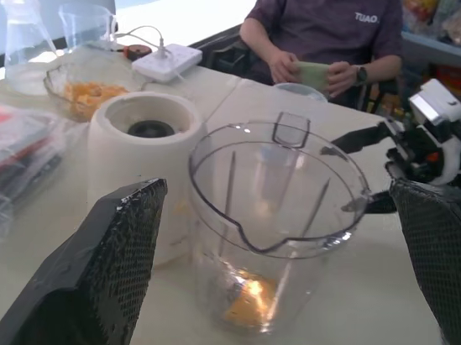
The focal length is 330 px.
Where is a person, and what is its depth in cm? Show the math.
Location: (332, 16)
Edges: (240, 34), (400, 34)
Size in pixels = 400 - 240 = 160 px
Real size ≈ 53.6 cm
Distance from the camera = focal length · real size / size in pixels = 330 · 53.6 / 160 = 110.5 cm
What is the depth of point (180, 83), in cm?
70.4
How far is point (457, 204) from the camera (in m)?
0.07
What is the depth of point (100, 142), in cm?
28.0
